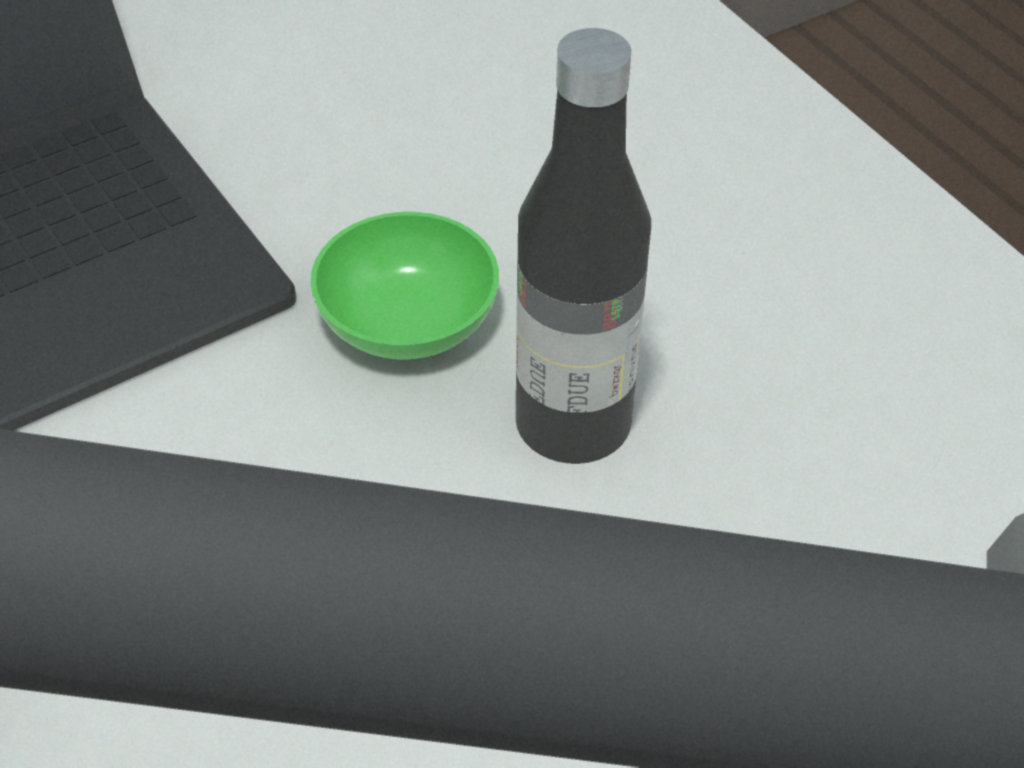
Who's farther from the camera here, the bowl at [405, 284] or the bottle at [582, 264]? The bowl.
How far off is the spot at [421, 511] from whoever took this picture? Roughly 339 mm.
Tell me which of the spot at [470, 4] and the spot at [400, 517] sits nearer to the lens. The spot at [400, 517].
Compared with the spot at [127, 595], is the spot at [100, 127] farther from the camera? Yes.
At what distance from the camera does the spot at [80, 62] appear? Roughly 927 mm.
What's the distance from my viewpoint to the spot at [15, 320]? Roughly 827 mm.
